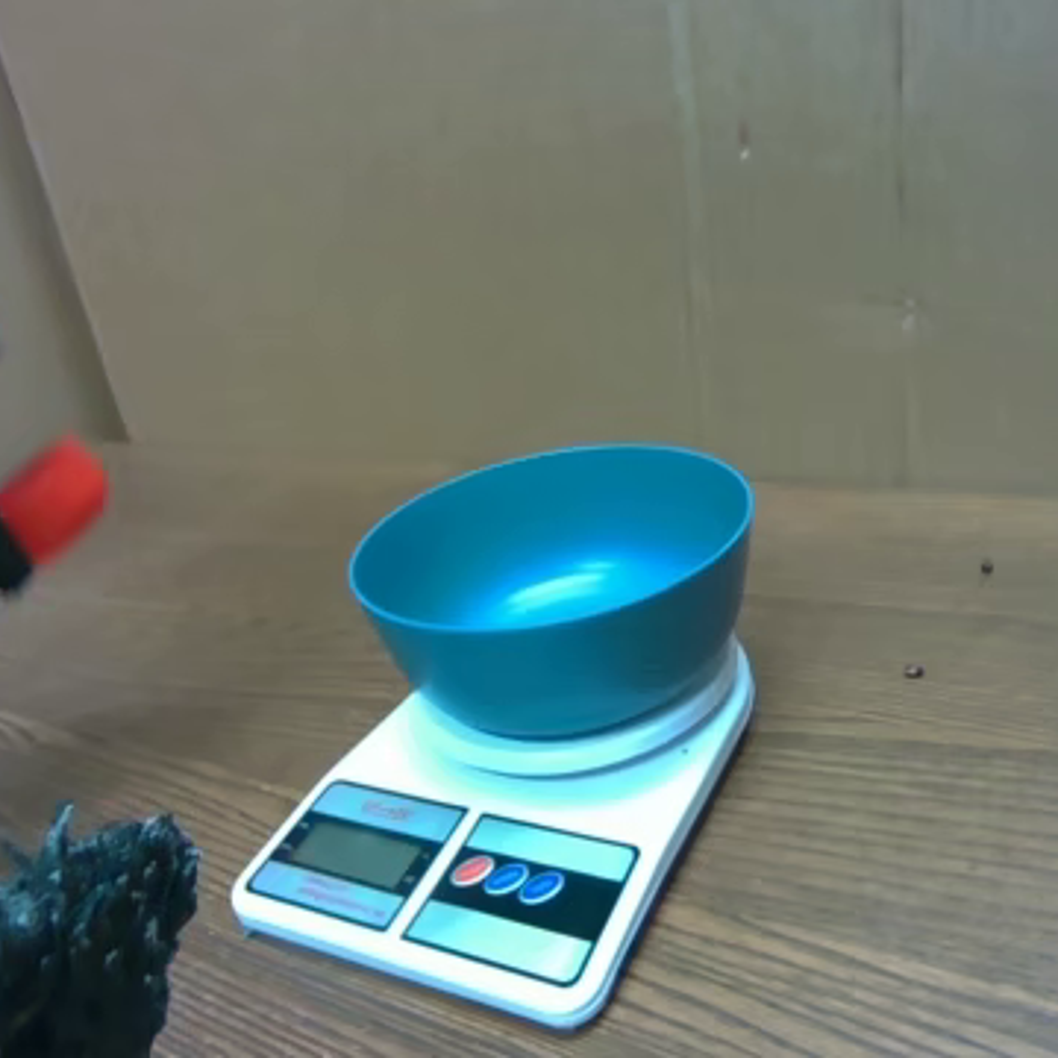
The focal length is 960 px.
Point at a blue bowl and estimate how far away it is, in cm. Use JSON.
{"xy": [545, 577], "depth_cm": 47.3}
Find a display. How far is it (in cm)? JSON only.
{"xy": [345, 850], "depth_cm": 36.0}
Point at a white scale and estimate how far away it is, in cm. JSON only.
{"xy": [462, 868], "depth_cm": 34.1}
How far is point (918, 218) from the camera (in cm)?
56.6
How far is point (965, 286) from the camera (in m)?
0.572
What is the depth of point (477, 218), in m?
0.696
